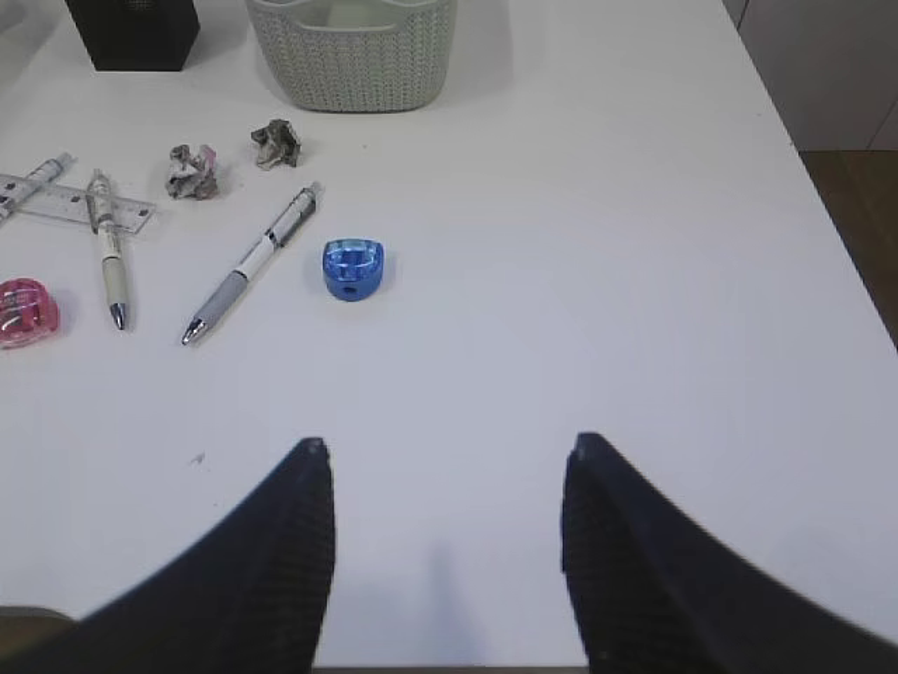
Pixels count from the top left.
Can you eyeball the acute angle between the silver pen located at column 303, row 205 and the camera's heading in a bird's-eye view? ~25 degrees
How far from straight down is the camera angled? ~36 degrees
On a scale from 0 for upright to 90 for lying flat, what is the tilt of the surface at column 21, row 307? ~78 degrees
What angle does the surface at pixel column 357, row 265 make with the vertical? ~82 degrees
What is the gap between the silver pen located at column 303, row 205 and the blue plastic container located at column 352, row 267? ~35 millimeters
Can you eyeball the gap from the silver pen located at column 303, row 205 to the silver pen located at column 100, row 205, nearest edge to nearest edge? ~38 millimeters
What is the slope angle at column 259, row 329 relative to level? ~0 degrees
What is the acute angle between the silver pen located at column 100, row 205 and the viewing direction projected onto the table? ~23 degrees
